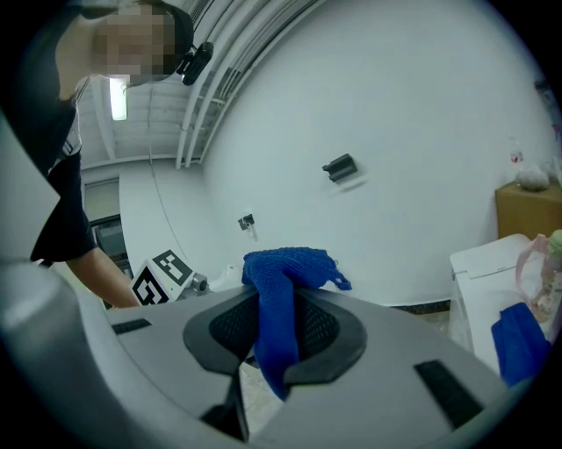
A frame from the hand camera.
(1) Guess how far point x=157, y=213 is from the lens. Report lengths in cm.
Solution: 165
(2) Roughly how much farther back than point x=360, y=151 is point x=273, y=128? Report lengths in cm.
Solution: 38
(3) Can you measure point x=360, y=151 to point x=231, y=213? Report lengths in cm.
Solution: 168
(4) What distance is point x=251, y=198 from the camera at? Report lengths in cm.
Solution: 143
(5) I need to know if point x=350, y=202 is closer than 200 cm to the camera. Yes or no?
Solution: Yes.
(6) Looking at this photo, what's the depth of point x=231, y=213? Report lengths in cm.
Solution: 183
(7) What is the depth value of point x=217, y=129? Report lengths in cm.
Solution: 169
